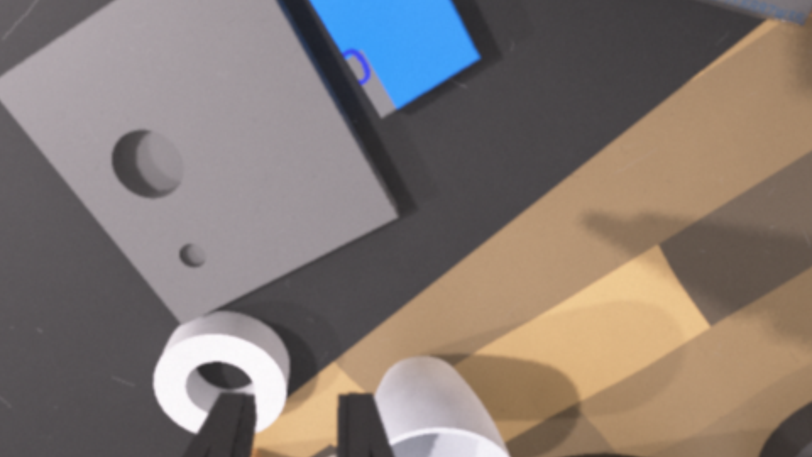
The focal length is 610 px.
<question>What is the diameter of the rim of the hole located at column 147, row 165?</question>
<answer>2.8 cm</answer>
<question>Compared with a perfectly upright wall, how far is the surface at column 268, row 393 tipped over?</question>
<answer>90°</answer>
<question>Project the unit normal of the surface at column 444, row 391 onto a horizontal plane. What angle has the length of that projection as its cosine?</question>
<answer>10°</answer>
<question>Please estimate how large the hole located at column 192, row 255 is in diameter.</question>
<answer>1.1 cm</answer>
